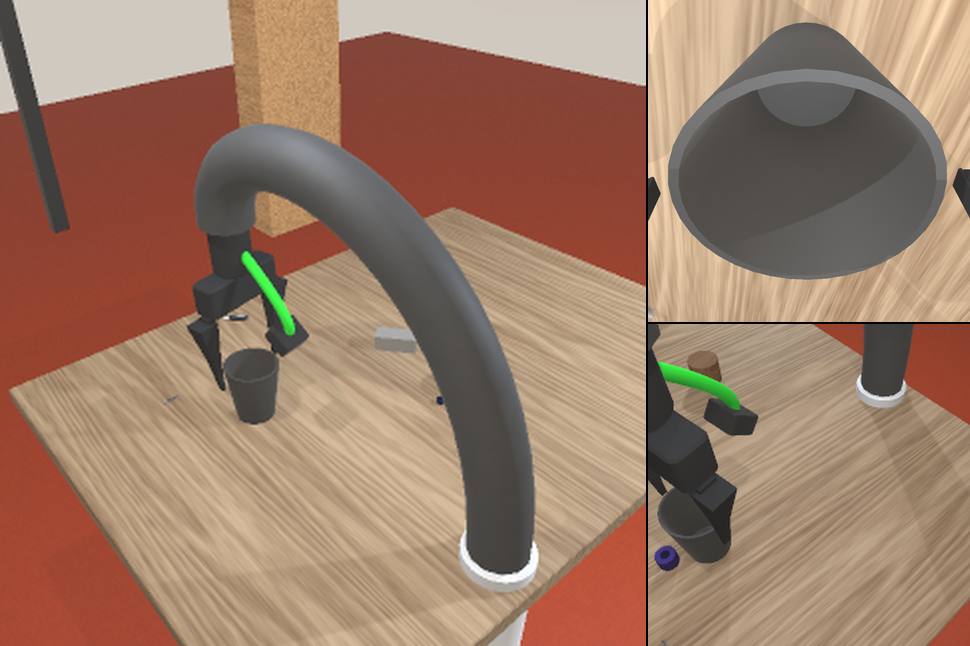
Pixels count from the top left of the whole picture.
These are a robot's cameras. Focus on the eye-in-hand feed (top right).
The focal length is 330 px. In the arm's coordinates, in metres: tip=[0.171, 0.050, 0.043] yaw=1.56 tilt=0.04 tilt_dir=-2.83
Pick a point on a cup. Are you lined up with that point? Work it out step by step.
Cup: pixel (807, 162)
Spot straight below the gripper: (805, 91)
Offset right in the image ~ 0.000 m
Offset up in the image ~ -0.025 m
Image right, in the arm's axes = (cos(yaw), sin(yaw)) = (cos(1.56), sin(1.56)) = (0.011, 1.000)
Image up, in the arm's axes = (-sin(yaw), cos(yaw)) = (-1.000, 0.011)
Move = offset right * image right + offset up * image up = 0.000 * (0.011, 1.000) + (-0.025) * (-1.000, 0.011) = (0.025, 0.000) m
New position = tip + move = (0.171, 0.050) + (0.025, 0.000) = (0.196, 0.050) m
Distance to move = sqrt(0.025**2 + 0.000**2) = 0.025 m
Lined up (within 0.02 m)? 0.025 >= 0.02, so no
